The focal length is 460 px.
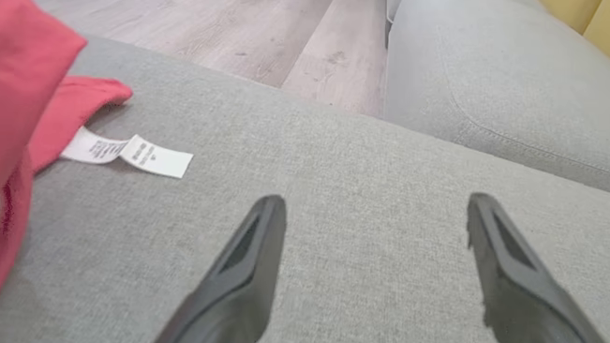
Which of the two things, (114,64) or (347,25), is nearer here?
(114,64)

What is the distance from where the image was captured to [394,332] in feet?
0.679

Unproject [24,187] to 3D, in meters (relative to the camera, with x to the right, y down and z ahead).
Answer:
(-0.115, 0.007, 0.206)

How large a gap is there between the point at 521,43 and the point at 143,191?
81.8cm

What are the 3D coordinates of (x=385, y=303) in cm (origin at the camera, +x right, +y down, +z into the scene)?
(3.9, 6.4, 22.0)

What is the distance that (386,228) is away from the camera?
10.44 inches

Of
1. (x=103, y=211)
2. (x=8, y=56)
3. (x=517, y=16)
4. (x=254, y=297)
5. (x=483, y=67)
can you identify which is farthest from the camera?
(x=517, y=16)

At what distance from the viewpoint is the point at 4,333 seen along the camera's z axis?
178 millimetres

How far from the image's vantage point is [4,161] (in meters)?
0.145

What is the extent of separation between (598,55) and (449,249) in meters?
1.051

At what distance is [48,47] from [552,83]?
2.357 feet

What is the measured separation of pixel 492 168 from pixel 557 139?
264 mm

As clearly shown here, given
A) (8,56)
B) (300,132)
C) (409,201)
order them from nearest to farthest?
(8,56)
(409,201)
(300,132)

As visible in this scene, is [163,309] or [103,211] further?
[103,211]

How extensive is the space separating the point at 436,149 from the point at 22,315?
0.991 feet

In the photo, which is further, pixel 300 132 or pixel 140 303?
pixel 300 132

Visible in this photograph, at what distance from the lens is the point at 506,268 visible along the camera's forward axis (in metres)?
0.075

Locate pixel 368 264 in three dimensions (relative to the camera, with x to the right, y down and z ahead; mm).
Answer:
(34, 49, 238)

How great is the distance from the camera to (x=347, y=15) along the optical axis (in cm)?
200.2

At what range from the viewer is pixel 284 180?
284mm

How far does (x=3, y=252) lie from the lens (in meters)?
0.191

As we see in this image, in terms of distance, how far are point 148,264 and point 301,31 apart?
154.9cm

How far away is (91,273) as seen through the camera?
0.205 metres
